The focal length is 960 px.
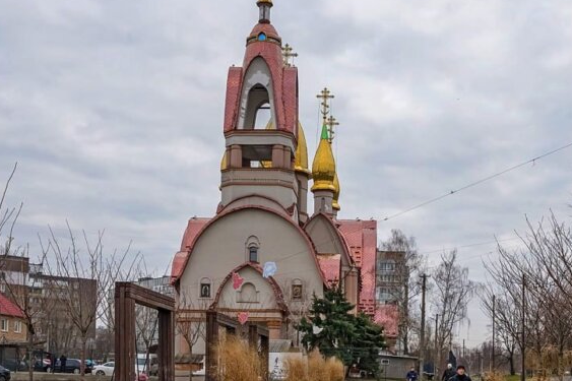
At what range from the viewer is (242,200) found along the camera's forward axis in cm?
6661

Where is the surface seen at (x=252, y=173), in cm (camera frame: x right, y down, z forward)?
(-233, -120, 6649)

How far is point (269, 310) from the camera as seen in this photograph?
207 ft

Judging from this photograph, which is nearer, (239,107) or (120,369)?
(120,369)

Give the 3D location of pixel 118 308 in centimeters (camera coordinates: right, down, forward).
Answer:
(-311, 219, 1774)

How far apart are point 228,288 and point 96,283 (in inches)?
1262

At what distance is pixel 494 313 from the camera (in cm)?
4933

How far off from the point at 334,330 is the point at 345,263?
20.9 metres

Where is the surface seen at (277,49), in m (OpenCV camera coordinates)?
(-0.55, -9.65, 65.42)

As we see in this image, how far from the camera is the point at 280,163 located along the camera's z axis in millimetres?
65281

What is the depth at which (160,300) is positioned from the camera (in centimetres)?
2039

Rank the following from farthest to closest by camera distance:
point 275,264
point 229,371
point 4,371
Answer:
point 275,264 > point 4,371 > point 229,371

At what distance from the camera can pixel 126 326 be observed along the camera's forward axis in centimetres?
1775

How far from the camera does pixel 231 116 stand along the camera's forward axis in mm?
65044

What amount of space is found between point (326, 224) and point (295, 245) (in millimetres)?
12498

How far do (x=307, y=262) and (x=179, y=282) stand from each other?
9650mm

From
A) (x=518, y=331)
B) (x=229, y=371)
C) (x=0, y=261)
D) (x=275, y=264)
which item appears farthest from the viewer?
(x=275, y=264)

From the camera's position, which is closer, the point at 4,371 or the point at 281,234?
the point at 4,371

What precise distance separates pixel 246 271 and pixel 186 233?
14.8m

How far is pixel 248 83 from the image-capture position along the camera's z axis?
65.0 m

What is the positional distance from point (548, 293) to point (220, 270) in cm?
3893

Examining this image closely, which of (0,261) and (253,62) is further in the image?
(253,62)

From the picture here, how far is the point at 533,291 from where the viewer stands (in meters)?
33.9
